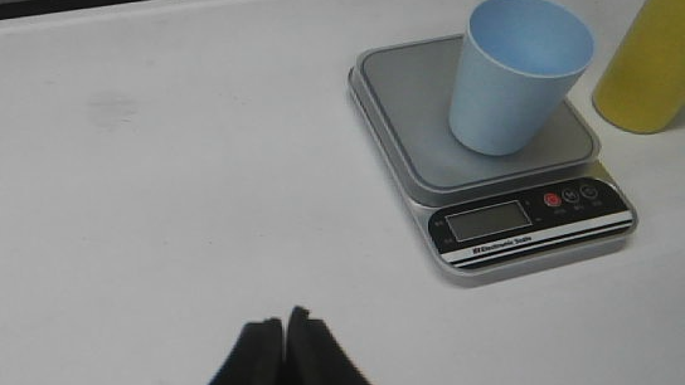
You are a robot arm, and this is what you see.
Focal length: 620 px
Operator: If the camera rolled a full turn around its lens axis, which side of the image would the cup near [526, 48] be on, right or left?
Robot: right
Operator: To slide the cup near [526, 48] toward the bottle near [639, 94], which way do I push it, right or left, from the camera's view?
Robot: right
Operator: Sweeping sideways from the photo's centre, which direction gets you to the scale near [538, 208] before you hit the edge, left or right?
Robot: right
